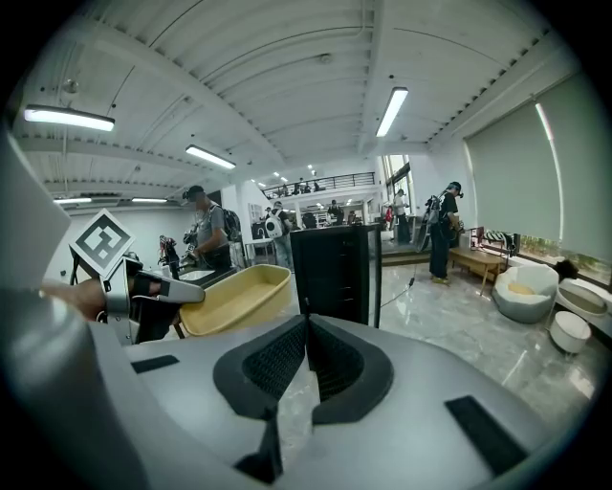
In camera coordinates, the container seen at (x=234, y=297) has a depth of 0.8 feet.
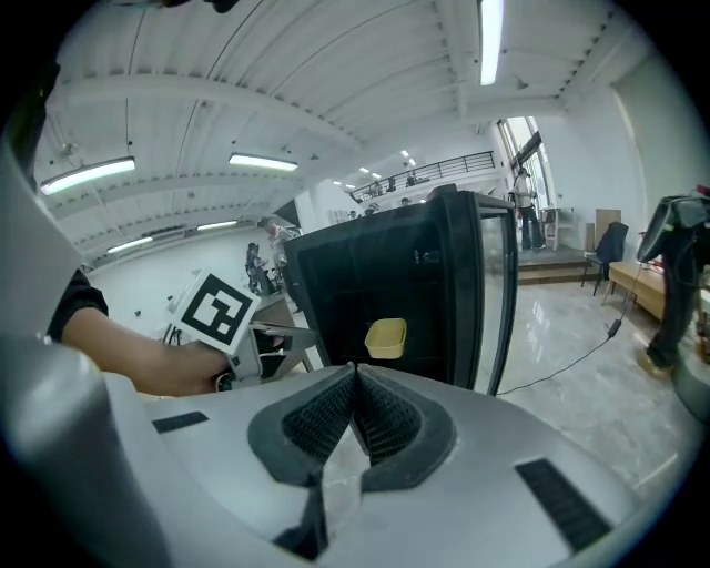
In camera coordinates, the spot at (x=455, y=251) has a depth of 0.8 feet.
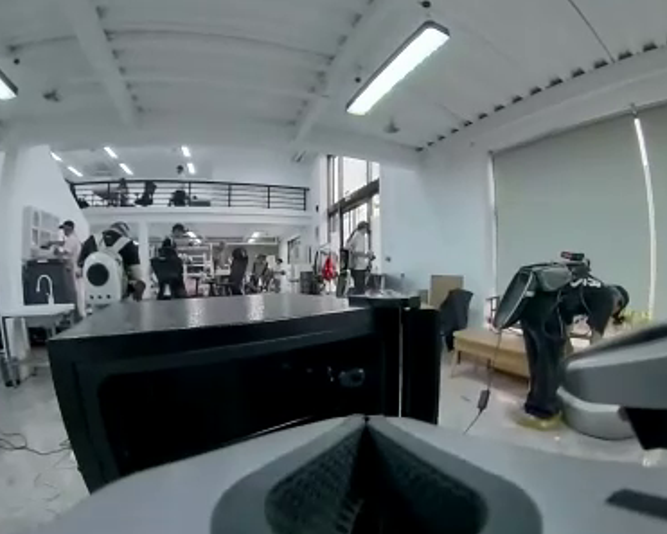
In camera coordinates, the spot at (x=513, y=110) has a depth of 8.0 feet.
